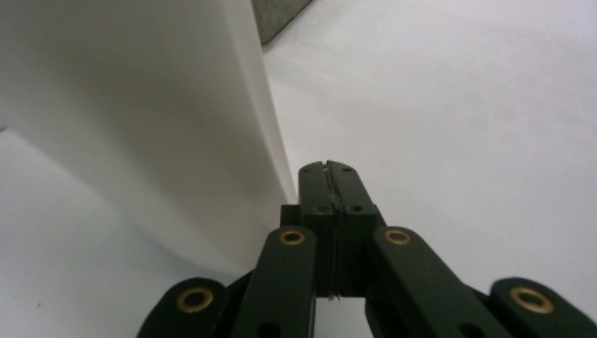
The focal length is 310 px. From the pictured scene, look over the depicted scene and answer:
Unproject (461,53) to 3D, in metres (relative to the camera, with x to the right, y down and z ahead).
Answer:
(0.106, -0.075, 0.198)

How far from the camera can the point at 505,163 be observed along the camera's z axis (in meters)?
0.156

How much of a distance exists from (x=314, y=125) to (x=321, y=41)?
7.4 cm

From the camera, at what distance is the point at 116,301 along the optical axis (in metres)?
0.138

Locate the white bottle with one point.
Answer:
(142, 106)

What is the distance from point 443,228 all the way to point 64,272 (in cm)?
18.2

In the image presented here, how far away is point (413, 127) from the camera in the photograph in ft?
0.564

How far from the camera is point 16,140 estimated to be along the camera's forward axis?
19.4cm

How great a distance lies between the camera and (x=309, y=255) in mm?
65

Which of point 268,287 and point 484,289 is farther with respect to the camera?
point 484,289

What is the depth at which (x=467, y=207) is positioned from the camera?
0.479ft

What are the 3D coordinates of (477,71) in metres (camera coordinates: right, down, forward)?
(0.111, -0.060, 0.189)

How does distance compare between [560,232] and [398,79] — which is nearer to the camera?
[560,232]

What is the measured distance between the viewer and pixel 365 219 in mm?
76

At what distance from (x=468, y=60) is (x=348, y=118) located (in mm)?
90

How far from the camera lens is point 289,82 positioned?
199 mm

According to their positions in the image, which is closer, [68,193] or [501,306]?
[501,306]

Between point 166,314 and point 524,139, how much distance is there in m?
0.184
